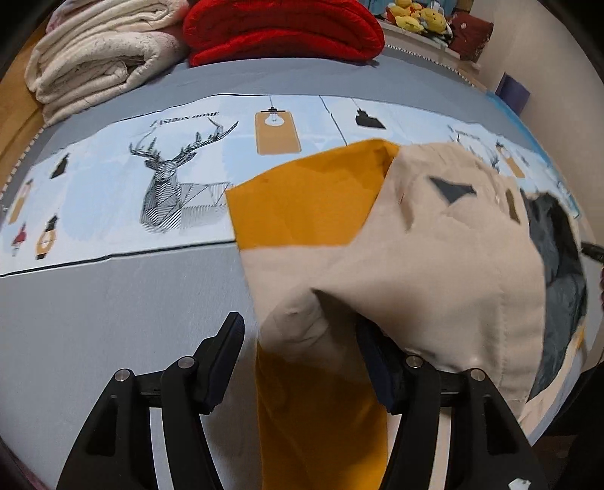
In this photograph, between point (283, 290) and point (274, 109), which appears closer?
point (283, 290)

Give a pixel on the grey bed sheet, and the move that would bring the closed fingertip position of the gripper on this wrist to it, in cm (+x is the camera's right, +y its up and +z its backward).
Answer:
[113,301], offset (-19.1, -1.2, -4.5)

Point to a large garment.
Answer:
(433, 264)

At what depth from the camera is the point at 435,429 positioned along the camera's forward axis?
0.04 metres

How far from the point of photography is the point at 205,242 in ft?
0.71

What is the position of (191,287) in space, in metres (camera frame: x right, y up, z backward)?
(-0.100, -0.029, -0.195)

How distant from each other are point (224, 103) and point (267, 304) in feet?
1.17

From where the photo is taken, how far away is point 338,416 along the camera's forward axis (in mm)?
133

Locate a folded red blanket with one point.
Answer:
(283,29)

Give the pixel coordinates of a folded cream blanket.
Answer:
[94, 63]

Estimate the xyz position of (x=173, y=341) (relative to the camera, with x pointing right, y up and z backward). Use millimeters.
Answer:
(-111, -75, -171)

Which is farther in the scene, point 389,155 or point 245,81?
point 245,81

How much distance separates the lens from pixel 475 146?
0.38m

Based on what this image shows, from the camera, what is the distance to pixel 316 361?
14.2 centimetres

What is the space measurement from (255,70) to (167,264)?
0.49 m

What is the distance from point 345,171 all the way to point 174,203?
0.637ft

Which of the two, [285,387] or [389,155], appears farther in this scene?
[389,155]

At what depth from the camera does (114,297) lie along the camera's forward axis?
17.7cm

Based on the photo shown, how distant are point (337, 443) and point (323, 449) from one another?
0.036 ft

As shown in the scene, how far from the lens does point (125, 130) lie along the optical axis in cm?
29.1

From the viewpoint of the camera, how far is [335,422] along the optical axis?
0.13 meters
